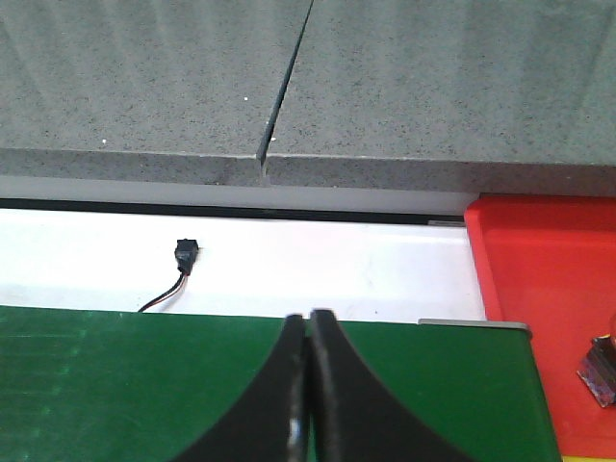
Prompt: The spot at pixel <166, 89> is how far from the camera?
Response: The camera is 572 millimeters from the spot at pixel <166, 89>.

Prompt: How far is the spot at pixel <483, 130> from where the picture was taken?
Response: Around 481 millimeters.

Prompt: how far is the spot at pixel <166, 89> from the spot at pixel <386, 428> in real life
Response: Approximately 567 millimeters.

